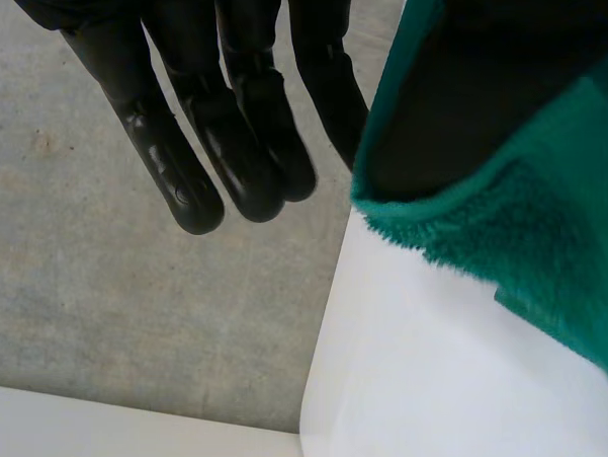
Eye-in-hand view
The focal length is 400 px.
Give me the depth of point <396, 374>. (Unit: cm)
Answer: 30.3cm.
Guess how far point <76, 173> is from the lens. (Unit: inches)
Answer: 19.8in.
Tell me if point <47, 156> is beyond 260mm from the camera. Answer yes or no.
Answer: Yes.
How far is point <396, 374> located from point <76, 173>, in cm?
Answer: 45.1cm.
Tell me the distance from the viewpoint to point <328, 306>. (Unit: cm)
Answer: 55.3cm.
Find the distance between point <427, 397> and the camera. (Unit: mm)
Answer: 253mm.
